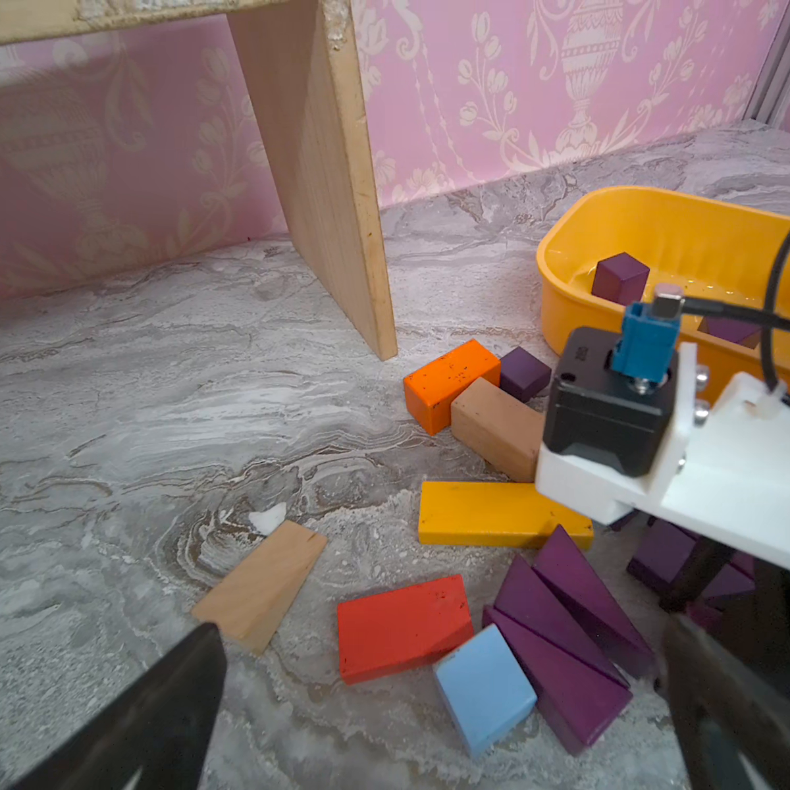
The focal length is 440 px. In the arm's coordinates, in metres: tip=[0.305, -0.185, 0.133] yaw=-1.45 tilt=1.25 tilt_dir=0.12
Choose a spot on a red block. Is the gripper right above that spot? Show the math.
Red block: pixel (406, 627)
Going straight down, the gripper lands at: (447, 744)
Gap right in the image ≈ -0.018 m
Gap up in the image ≈ 0.037 m
Image right, in the arm's axes = (cos(yaw), sin(yaw)) = (cos(-1.45), sin(-1.45)) = (0.121, -0.993)
Image up, in the arm's axes = (-sin(yaw), cos(yaw)) = (0.993, 0.121)
Move = gap right × image right + gap up × image up = -0.018 × (0.121, -0.993) + 0.037 × (0.993, 0.121) = (0.035, 0.022) m
New position = tip + move = (0.305, -0.185) + (0.035, 0.022) = (0.340, -0.163) m
Distance to move = √(0.035² + 0.022²) = 0.041 m
Lined up (within 0.02 m)? 0.041 ≥ 0.02, so no
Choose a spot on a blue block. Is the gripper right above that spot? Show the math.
Blue block: pixel (480, 679)
Going straight down, the gripper lands at: (447, 744)
Gap right in the image ≈ 0.014 m
Gap up in the image ≈ 0.014 m
Image right, in the arm's axes = (cos(yaw), sin(yaw)) = (cos(-1.45), sin(-1.45)) = (0.121, -0.993)
Image up, in the arm's axes = (-sin(yaw), cos(yaw)) = (0.993, 0.121)
Move = gap right × image right + gap up × image up = 0.014 × (0.121, -0.993) + 0.014 × (0.993, 0.121) = (0.016, -0.012) m
New position = tip + move = (0.305, -0.185) + (0.016, -0.012) = (0.321, -0.197) m
Distance to move = √(0.016² + (-0.012)²) = 0.02000 m
Lined up (within 0.02 m)? 0.02000 ≥ 0.02, so no
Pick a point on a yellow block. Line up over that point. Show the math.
Yellow block: pixel (472, 514)
Going straight down, the gripper lands at: (447, 744)
Gap right in the image ≈ 0.015 m
Gap up in the image ≈ 0.090 m
Image right, in the arm's axes = (cos(yaw), sin(yaw)) = (cos(-1.45), sin(-1.45)) = (0.121, -0.993)
Image up, in the arm's axes = (-sin(yaw), cos(yaw)) = (0.993, 0.121)
Move = gap right × image right + gap up × image up = 0.015 × (0.121, -0.993) + 0.090 × (0.993, 0.121) = (0.091, -0.004) m
New position = tip + move = (0.305, -0.185) + (0.091, -0.004) = (0.396, -0.189) m
Distance to move = √(0.091² + (-0.004)²) = 0.091 m
Lined up before the move (within 0.02 m)? 0.091 ≥ 0.02, so no
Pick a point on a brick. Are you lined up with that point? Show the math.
Brick: pixel (437, 382)
Going straight down, the gripper lands at: (447, 744)
Gap right in the image ≈ -0.004 m
Gap up in the image ≈ 0.167 m
Image right, in the arm's axes = (cos(yaw), sin(yaw)) = (cos(-1.45), sin(-1.45)) = (0.121, -0.993)
Image up, in the arm's axes = (-sin(yaw), cos(yaw)) = (0.993, 0.121)
Move = gap right × image right + gap up × image up = -0.004 × (0.121, -0.993) + 0.167 × (0.993, 0.121) = (0.165, 0.024) m
New position = tip + move = (0.305, -0.185) + (0.165, 0.024) = (0.470, -0.161) m
Distance to move = √(0.165² + 0.024²) = 0.167 m
Lined up (within 0.02 m)? 0.167 ≥ 0.02, so no
